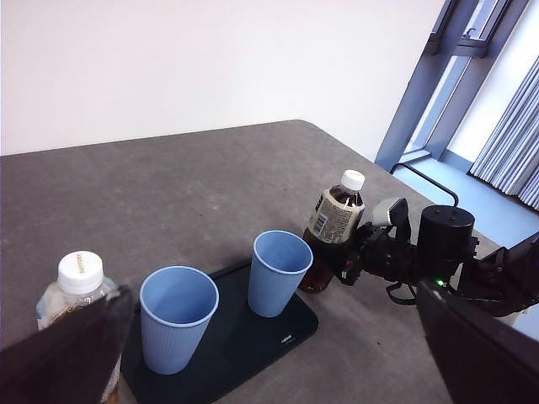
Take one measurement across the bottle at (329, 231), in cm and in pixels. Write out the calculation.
Physical size ≈ 6.3 cm
Edge pixels: (308, 224), (348, 237)
Apparent size = √((348 − 308)² + (237 − 224)²) = 42 px
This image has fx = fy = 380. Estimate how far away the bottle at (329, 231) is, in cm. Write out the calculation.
Depth = focal length × physical size / apparent size = 380 × 6.3 / 42 = 57.0 cm
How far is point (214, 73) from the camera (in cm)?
92.7
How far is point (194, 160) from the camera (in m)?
0.87
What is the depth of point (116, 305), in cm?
11.0
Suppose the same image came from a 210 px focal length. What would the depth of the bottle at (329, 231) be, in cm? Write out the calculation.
Depth = focal length × physical size / apparent size = 210 × 6.3 / 42 = 31.5 cm
